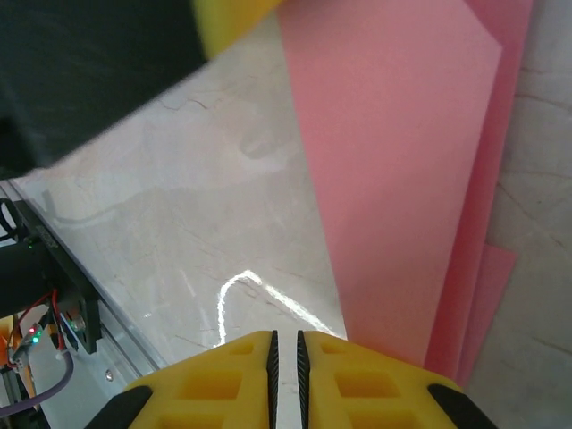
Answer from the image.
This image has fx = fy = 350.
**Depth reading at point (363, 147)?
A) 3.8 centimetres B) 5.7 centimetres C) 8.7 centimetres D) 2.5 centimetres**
C) 8.7 centimetres

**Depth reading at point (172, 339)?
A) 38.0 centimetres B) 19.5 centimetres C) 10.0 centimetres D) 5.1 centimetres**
B) 19.5 centimetres

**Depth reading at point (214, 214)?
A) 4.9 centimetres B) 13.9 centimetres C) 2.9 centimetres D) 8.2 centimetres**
B) 13.9 centimetres

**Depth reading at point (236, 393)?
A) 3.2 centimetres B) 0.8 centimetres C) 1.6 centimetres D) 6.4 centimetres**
D) 6.4 centimetres

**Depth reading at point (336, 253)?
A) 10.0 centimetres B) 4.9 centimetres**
A) 10.0 centimetres

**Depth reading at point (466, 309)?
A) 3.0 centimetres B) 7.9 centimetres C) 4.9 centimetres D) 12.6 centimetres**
B) 7.9 centimetres

